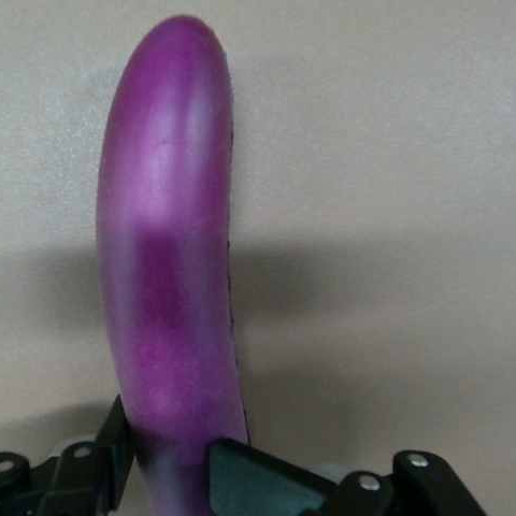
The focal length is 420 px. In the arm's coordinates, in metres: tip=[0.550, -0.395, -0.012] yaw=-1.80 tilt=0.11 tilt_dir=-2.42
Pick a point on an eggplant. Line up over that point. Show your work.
Eggplant: pixel (169, 237)
Going straight down, the gripper lands at: (178, 420)
Offset right in the picture ≈ -0.001 m
Offset up in the picture ≈ 0.077 m
Picture right, in the arm's axes = (cos(yaw), sin(yaw)) = (cos(-1.80), sin(-1.80)) = (-0.227, -0.974)
Picture up, in the arm's axes = (-sin(yaw), cos(yaw)) = (0.974, -0.227)
Move = offset right · picture right + offset up · picture up = -0.001 · (-0.227, -0.974) + 0.077 · (0.974, -0.227) = (0.075, -0.017) m
Target = tip + move = (0.550, -0.395) + (0.075, -0.017) = (0.625, -0.412) m
Distance to move = √(0.075² + (-0.017)²) = 0.077 m
Lined up to begin with (within 0.02 m)? 0.077 ≥ 0.02, so no
